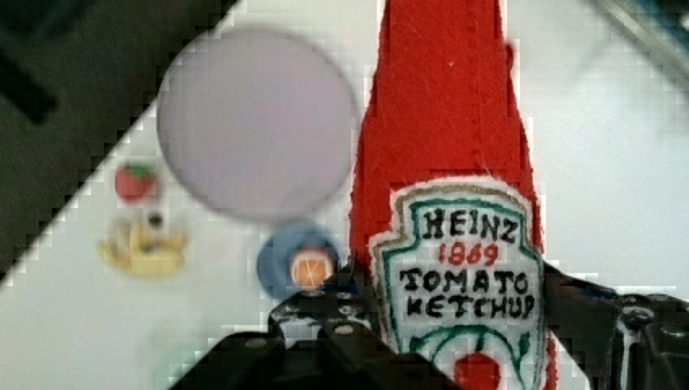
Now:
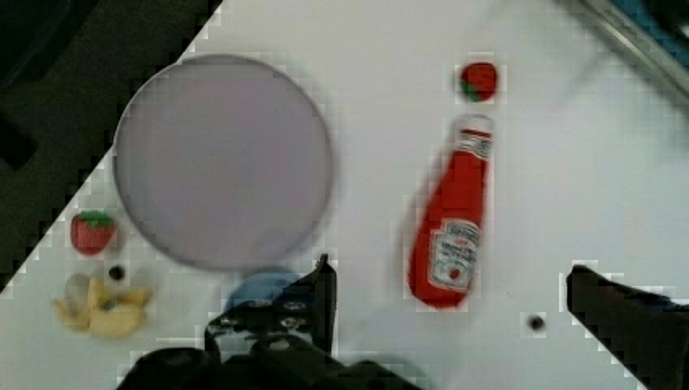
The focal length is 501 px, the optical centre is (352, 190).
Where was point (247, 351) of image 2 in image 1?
on the gripper
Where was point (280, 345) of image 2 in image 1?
on the gripper
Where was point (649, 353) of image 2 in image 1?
on the gripper
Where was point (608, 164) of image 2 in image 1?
[559, 213]
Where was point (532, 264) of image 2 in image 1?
hidden
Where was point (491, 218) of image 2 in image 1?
hidden
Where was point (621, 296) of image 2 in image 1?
on the gripper
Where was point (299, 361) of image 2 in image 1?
on the gripper
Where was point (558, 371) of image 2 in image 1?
out of view
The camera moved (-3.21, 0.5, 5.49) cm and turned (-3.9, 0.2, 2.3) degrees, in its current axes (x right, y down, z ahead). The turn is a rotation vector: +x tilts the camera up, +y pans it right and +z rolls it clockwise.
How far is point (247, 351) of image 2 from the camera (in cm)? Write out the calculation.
Match in image 1: it moves with the camera, so can't triangulate
Depth by eye: about 10.6 cm
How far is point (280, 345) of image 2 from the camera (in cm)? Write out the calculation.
Match in image 1: it moves with the camera, so can't triangulate
Depth by eye: about 10.2 cm
